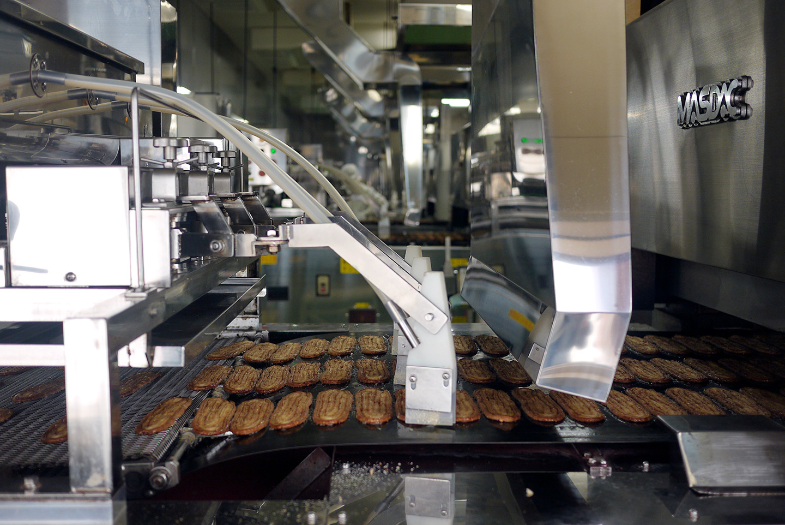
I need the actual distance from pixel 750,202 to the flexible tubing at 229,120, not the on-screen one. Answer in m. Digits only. 0.68
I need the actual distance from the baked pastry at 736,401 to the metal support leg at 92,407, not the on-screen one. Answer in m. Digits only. 0.78
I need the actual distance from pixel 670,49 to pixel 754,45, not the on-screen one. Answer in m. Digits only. 0.22
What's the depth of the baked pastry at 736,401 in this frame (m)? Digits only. 0.96
